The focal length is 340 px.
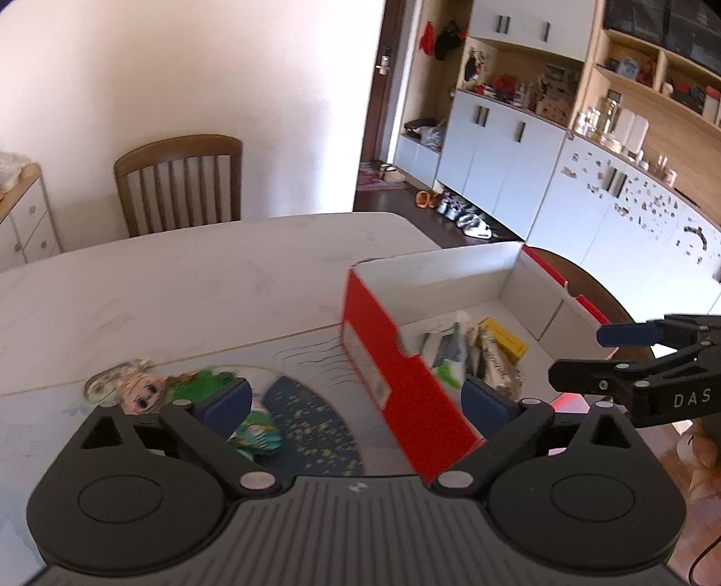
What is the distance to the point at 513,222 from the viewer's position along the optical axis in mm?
2041

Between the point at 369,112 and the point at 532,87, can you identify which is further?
the point at 369,112

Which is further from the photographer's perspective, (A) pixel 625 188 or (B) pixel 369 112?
(B) pixel 369 112

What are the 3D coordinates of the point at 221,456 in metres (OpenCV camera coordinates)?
(-0.031, 0.035, 0.067)

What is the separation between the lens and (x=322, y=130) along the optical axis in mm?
1192

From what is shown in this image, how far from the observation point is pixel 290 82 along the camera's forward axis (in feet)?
3.297

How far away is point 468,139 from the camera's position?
2174 millimetres

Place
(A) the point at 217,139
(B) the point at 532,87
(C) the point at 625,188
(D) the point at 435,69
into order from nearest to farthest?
(A) the point at 217,139
(C) the point at 625,188
(B) the point at 532,87
(D) the point at 435,69

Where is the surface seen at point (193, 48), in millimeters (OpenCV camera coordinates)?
(-526, -813, 762)

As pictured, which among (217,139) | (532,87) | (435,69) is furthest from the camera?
(435,69)

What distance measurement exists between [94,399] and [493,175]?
2387mm

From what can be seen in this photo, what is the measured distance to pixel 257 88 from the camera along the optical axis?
0.967 meters

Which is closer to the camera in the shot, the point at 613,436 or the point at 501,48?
the point at 613,436

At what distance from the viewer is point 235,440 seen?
9.87 inches

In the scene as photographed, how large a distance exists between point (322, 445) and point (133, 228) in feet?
3.479

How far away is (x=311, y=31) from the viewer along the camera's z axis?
35.30 inches

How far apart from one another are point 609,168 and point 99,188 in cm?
232.1

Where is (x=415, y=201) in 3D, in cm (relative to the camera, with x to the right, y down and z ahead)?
(47.3, -80.7, 263.5)

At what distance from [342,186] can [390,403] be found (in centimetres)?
125.1

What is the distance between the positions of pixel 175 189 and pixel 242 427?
1042 millimetres

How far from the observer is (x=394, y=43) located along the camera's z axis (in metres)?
2.360

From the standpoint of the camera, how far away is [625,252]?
1364 mm

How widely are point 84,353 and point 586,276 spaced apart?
0.852 meters
